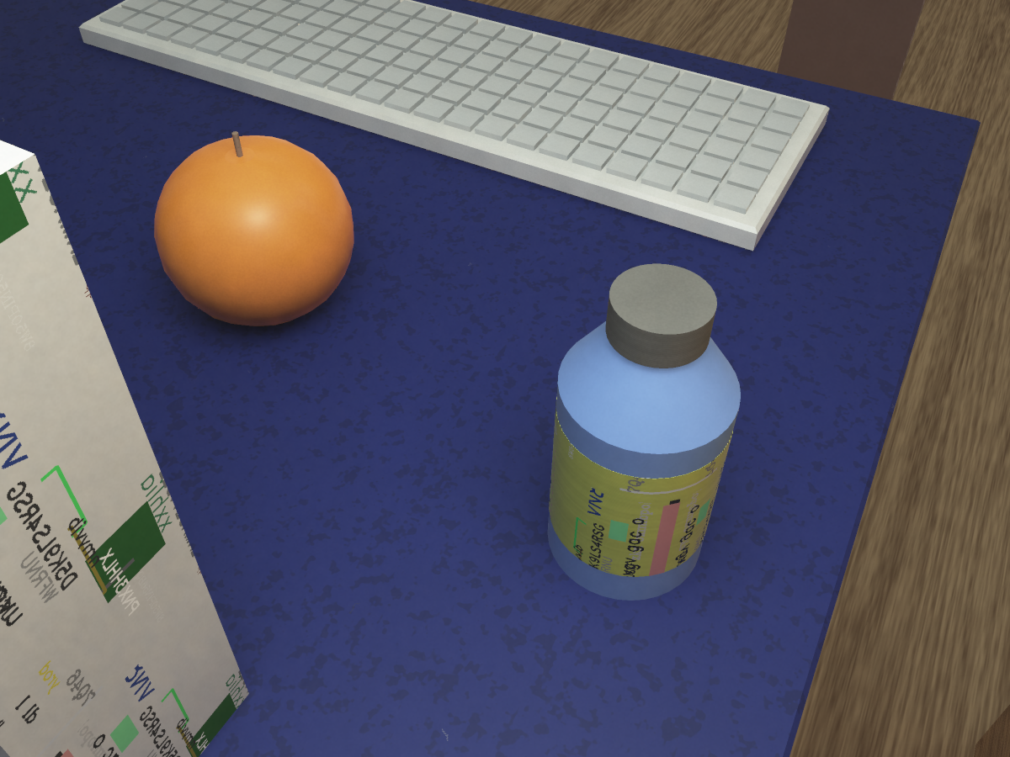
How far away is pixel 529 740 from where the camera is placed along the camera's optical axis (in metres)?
0.30

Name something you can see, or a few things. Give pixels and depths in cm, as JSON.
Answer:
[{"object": "keyboard", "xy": [496, 100], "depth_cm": 53.0}]

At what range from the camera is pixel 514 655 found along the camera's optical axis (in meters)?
0.32

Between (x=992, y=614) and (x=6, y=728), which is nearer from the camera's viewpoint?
(x=6, y=728)

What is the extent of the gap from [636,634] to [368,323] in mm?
185

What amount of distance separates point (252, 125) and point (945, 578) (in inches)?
35.99

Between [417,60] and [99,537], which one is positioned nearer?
[99,537]

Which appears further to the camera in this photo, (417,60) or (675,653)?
(417,60)

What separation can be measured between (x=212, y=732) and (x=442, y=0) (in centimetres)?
51.3

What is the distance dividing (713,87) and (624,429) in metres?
0.33

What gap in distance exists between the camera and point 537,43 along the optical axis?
0.58 m

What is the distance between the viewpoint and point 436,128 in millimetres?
516

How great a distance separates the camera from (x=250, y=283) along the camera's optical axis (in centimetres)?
38.1

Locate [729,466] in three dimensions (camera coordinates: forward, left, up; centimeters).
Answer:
(37.4, -8.7, -3.4)

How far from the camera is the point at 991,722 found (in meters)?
0.97

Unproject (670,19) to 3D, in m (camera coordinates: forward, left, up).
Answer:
(2.032, -0.348, 0.756)

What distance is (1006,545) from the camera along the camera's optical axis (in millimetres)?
1117

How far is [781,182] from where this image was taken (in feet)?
1.58
